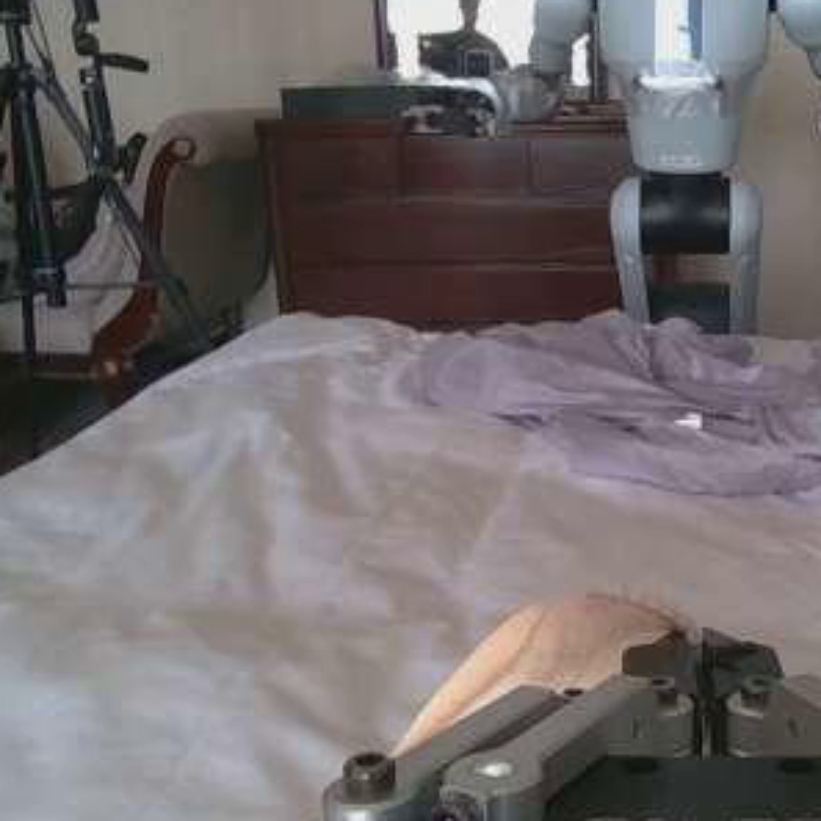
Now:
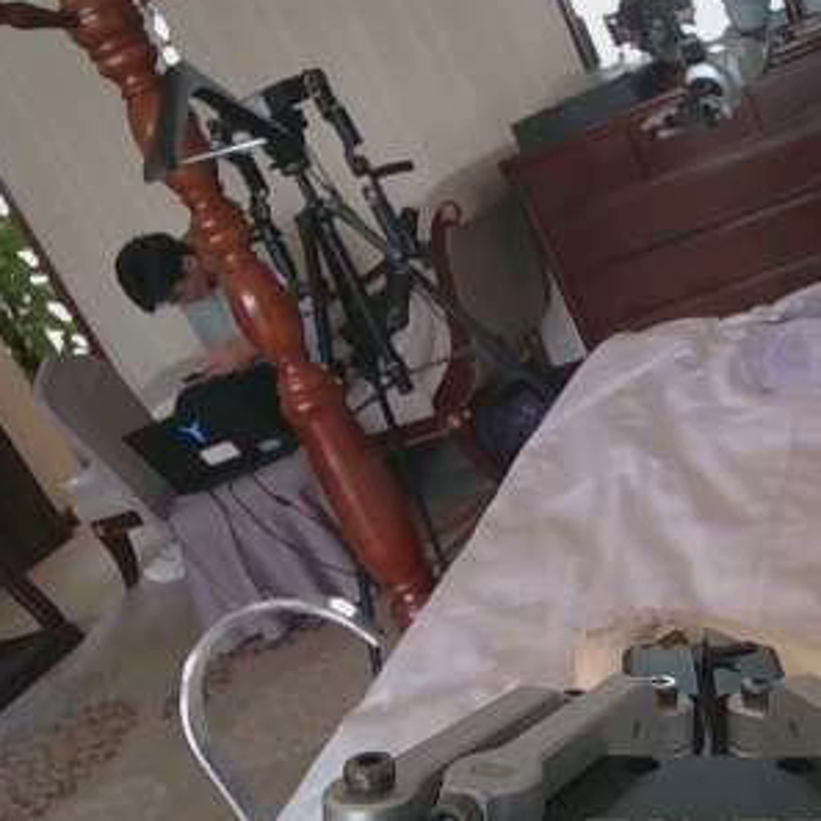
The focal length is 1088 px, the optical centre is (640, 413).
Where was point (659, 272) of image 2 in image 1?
[383, 289]
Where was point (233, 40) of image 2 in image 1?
out of view
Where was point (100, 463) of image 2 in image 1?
out of view
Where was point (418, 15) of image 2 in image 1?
out of view
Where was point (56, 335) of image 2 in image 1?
out of view
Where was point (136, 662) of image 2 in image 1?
out of view
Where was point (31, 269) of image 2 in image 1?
out of view
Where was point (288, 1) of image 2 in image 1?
out of view
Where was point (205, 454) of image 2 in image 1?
out of view
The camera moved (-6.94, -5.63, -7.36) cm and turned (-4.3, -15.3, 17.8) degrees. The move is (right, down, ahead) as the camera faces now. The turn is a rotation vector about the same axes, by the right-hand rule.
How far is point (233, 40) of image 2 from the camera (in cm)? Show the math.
Match in image 1: out of view, so can't triangulate
Depth by eye ≈ 373.7 cm
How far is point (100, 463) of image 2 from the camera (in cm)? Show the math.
Match in image 1: out of view, so can't triangulate
Depth by eye ≈ 278.2 cm
